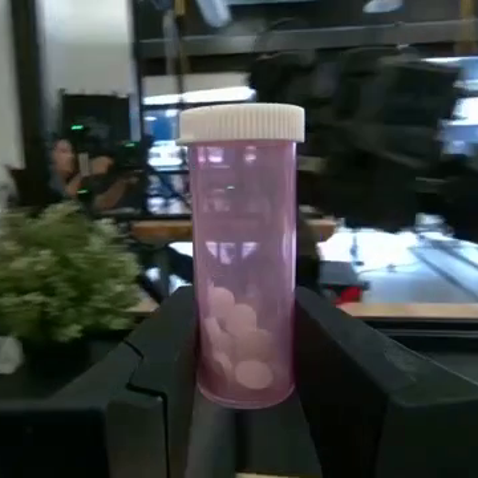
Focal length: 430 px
**How wide must the gripper open to fit around the pink bottle? In mm, please. No need to be exact. Leave out the unit.**
21

**how long is the pink bottle actually, not in the image
In mm, please. No need to be exact. Leave out the unit.**
61

**How far away does the pink bottle sit from the point where this was shot? In mm, please. No need to be exact. Leave out the unit.**
82

